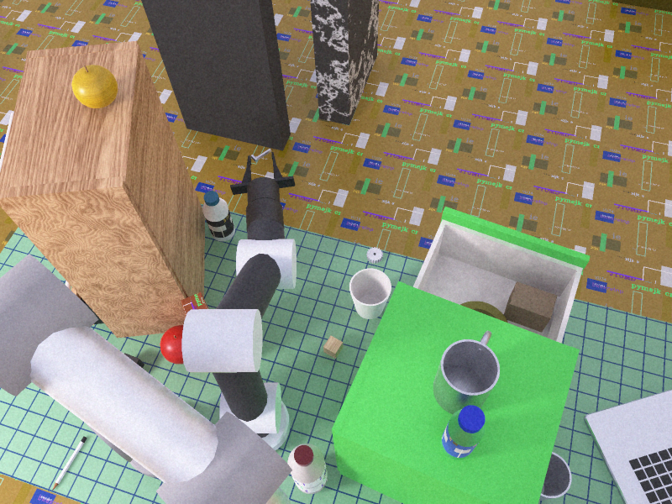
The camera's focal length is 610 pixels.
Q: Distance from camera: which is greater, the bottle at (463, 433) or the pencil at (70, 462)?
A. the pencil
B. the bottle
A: A
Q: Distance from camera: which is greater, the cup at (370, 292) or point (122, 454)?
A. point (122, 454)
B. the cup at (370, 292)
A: B
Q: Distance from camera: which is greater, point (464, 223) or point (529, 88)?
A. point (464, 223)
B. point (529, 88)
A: B
